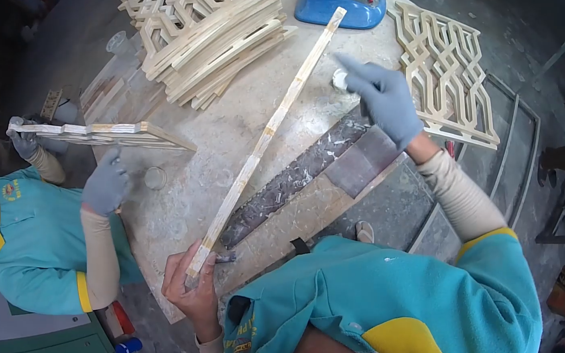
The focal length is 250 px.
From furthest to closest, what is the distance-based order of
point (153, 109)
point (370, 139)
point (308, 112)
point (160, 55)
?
point (153, 109), point (308, 112), point (370, 139), point (160, 55)

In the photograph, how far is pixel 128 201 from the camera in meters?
0.68

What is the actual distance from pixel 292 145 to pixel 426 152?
37.5cm

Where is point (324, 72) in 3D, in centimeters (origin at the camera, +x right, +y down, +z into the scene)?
(11.8, -28.9, 63.3)

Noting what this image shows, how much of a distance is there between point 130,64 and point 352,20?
83.5 centimetres

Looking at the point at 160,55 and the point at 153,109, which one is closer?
the point at 160,55

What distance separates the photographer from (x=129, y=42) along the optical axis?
677mm

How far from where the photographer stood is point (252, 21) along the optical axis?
1.591ft

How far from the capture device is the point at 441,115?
0.50 meters

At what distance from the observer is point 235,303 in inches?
11.15

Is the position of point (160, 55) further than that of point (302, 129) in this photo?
No

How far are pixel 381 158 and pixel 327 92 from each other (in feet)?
0.74

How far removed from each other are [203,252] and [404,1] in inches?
37.62

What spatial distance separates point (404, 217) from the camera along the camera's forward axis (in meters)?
1.30

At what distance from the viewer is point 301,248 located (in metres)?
0.48

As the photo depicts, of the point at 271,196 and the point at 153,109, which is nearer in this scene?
the point at 271,196

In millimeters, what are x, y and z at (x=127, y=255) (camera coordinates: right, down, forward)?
(-514, 269, 675)

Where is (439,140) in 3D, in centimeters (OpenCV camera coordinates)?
(96.7, -21.3, 128.7)

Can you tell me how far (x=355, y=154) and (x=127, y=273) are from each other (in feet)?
6.11

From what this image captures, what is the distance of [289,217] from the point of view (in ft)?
1.92

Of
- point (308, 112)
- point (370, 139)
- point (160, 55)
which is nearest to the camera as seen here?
point (160, 55)

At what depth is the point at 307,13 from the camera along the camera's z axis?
0.63m

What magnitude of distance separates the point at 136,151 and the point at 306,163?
536 millimetres
